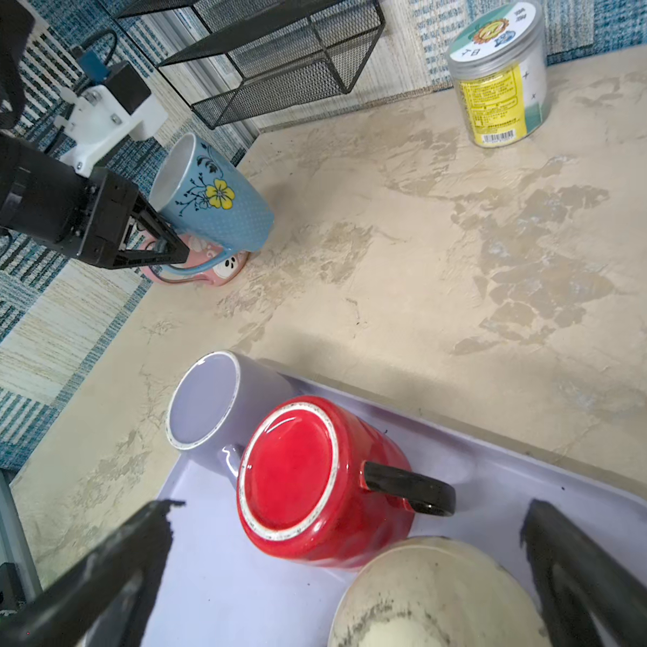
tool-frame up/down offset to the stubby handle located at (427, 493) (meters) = down 0.079
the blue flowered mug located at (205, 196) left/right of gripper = left
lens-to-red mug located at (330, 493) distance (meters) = 0.181
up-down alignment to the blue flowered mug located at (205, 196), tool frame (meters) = up 0.031
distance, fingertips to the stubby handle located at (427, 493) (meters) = 0.117
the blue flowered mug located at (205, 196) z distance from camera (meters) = 0.332
